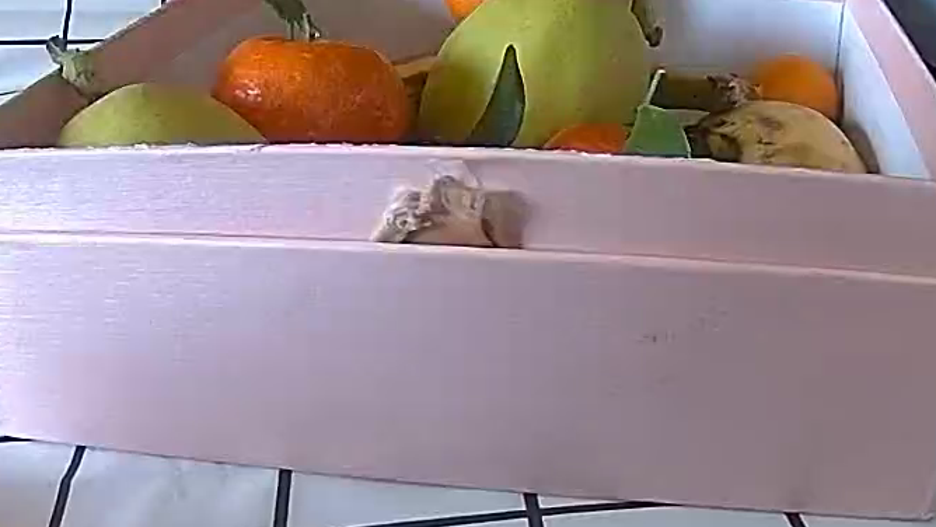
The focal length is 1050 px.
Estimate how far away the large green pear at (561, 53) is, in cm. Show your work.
Actual size ≈ 6.0 cm
Edges: (425, 81), (646, 37)
Size in pixels = √((646 - 425)² + (81 - 37)²) = 225 px
Distance from the camera = focal length × actual size / size in pixels = 1050 × 6.0 / 225 = 28.0 cm
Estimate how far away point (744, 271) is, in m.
0.167
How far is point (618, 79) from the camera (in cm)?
26.5
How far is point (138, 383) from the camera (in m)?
0.198
